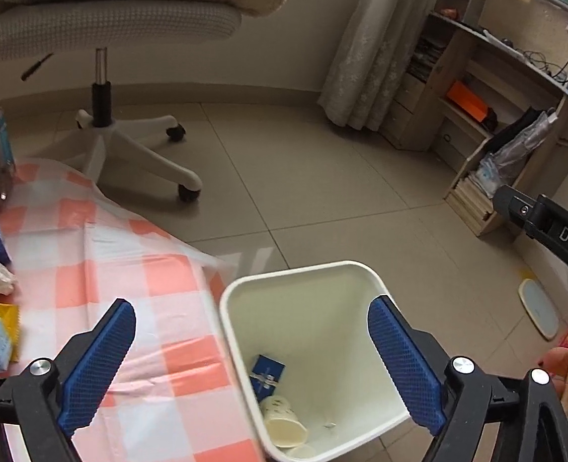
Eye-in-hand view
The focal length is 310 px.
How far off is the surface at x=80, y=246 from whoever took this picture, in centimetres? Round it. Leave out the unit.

31

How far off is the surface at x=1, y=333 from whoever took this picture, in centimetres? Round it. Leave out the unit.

18

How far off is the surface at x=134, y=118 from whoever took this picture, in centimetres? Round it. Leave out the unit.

101

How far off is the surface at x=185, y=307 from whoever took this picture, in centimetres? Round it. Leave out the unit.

31

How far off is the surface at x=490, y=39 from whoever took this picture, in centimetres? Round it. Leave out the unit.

80

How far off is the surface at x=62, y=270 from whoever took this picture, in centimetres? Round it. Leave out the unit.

28

